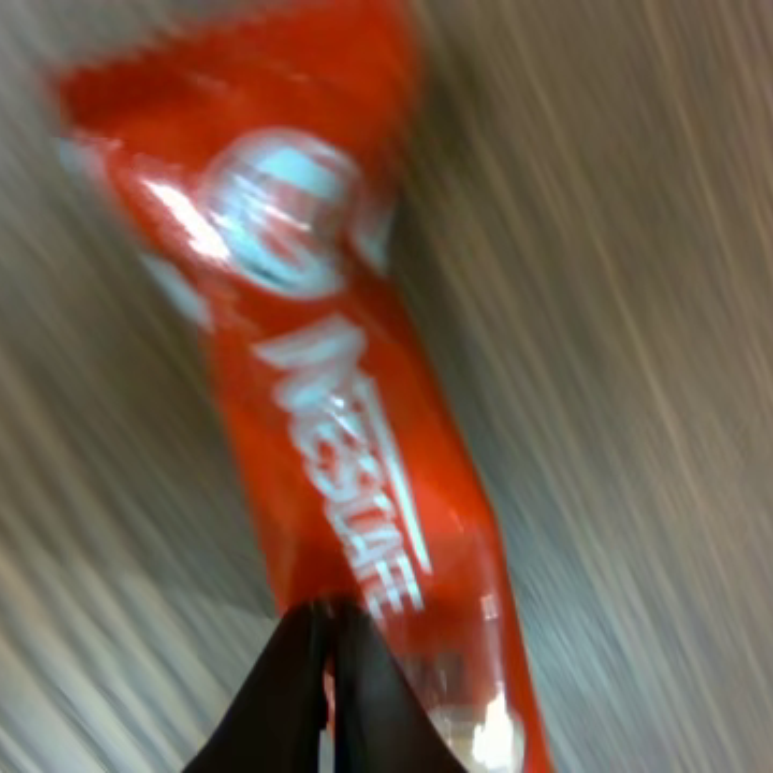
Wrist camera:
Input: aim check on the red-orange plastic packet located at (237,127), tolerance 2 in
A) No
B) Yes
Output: A)
